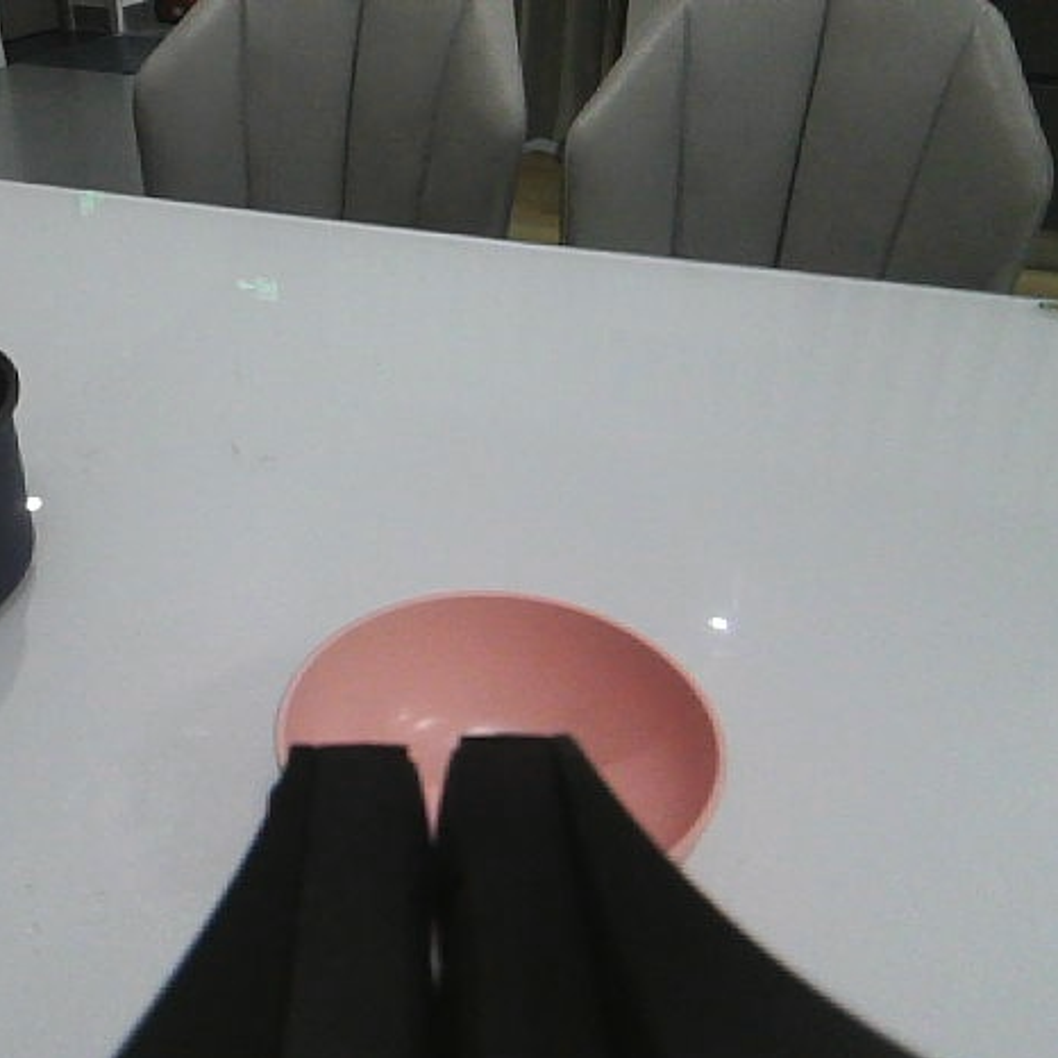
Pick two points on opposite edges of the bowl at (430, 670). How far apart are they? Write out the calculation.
Real span ≈ 13.2 cm
Opposite edges: (293, 677), (721, 745)
Apparent span = √((721 - 293)² + (745 - 677)²) = 433 px
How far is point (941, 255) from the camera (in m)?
1.12
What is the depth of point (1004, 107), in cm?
106.4
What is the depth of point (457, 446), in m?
0.61
